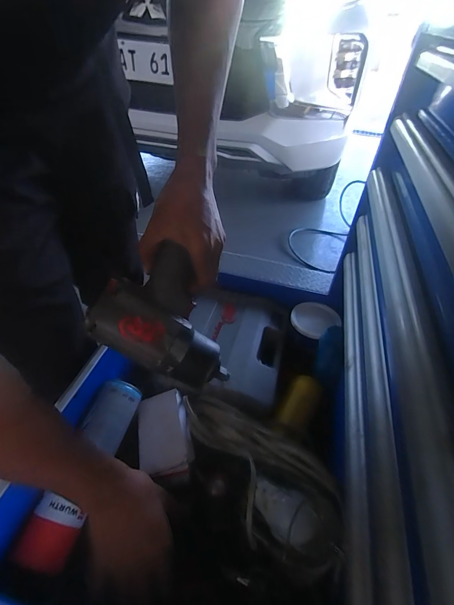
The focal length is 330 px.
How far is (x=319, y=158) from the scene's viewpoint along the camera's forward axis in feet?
5.370

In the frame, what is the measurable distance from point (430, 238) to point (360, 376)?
0.188m

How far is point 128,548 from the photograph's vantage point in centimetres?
36.7

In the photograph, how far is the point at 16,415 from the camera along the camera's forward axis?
0.279 meters

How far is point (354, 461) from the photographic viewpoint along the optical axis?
1.148 ft

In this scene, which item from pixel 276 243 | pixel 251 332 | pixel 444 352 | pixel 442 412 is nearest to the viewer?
pixel 442 412

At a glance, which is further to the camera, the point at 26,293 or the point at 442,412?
the point at 26,293

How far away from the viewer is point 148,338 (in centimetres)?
36.4

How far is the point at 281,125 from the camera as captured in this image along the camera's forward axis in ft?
5.519

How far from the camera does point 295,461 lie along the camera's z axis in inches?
17.50

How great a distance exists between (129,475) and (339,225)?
1.934m

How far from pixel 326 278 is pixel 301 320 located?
92.6 cm

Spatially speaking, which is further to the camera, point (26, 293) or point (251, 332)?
point (251, 332)

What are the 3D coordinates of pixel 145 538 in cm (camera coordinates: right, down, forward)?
(-9.4, 27.2, 37.6)

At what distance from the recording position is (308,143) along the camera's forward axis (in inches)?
65.35

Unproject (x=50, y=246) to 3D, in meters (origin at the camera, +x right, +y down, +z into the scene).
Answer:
(-0.255, -0.081, 0.470)

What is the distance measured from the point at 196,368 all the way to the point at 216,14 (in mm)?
380

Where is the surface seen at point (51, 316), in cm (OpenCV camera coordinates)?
(-23.7, 1.8, 44.2)

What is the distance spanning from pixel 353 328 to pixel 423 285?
0.201 m

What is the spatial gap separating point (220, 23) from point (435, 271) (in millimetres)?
332

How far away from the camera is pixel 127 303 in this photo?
361mm

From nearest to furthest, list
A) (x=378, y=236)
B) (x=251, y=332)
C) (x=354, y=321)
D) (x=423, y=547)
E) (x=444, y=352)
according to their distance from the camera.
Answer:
(x=423, y=547), (x=444, y=352), (x=378, y=236), (x=354, y=321), (x=251, y=332)
